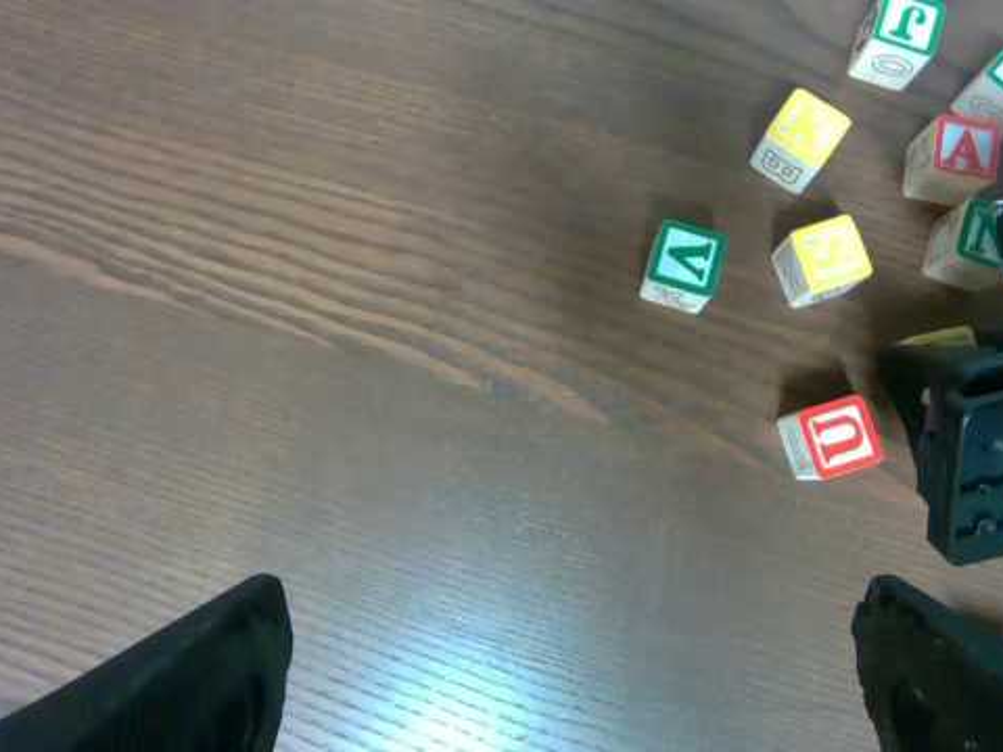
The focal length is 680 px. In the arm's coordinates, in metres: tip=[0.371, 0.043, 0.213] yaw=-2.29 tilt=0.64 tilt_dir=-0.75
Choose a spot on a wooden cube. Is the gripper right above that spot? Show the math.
Wooden cube: pixel (820, 260)
Spot straight below the gripper: (553, 536)
Offset right in the image ≈ 0.117 m
Offset up in the image ≈ 0.123 m
Image right, in the arm's axes = (cos(yaw), sin(yaw)) = (cos(-2.29), sin(-2.29)) = (-0.659, -0.752)
Image up, in the arm's axes = (-sin(yaw), cos(yaw)) = (0.752, -0.659)
Move = offset right * image right + offset up * image up = 0.117 * (-0.659, -0.752) + 0.123 * (0.752, -0.659) = (0.015, -0.169) m
Goal = tip + move = (0.371, 0.043) + (0.015, -0.169) = (0.386, -0.126) m
Length of the move = sqrt(0.015^2 + (-0.169)^2) = 0.170 m
Lined up (within 0.02 m)? 0.170 >= 0.02, so no
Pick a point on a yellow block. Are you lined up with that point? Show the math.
Yellow block: pixel (809, 126)
Spot straight below the gripper: (553, 536)
Offset right in the image ≈ 0.114 m
Offset up in the image ≈ 0.187 m
Image right, in the arm's axes = (cos(yaw), sin(yaw)) = (cos(-2.29), sin(-2.29)) = (-0.659, -0.752)
Image up, in the arm's axes = (-sin(yaw), cos(yaw)) = (0.752, -0.659)
Move = offset right * image right + offset up * image up = 0.114 * (-0.659, -0.752) + 0.187 * (0.752, -0.659) = (0.065, -0.209) m
Goal = tip + move = (0.371, 0.043) + (0.065, -0.209) = (0.436, -0.166) m
Length of the move = sqrt(0.065^2 + (-0.209)^2) = 0.219 m
Lined up (within 0.02 m)? 0.219 >= 0.02, so no
